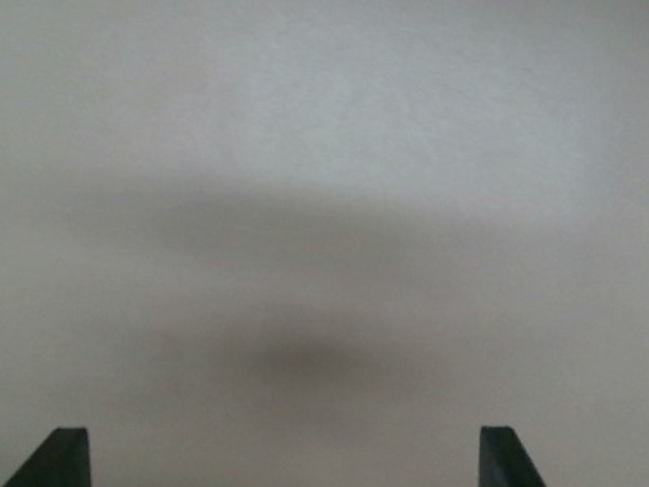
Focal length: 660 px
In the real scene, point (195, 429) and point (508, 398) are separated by 170 mm, point to point.
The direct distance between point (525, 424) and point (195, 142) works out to 230 mm.
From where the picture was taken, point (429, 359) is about 357 mm away.
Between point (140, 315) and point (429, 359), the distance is 155 mm.
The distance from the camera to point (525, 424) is 362 mm.
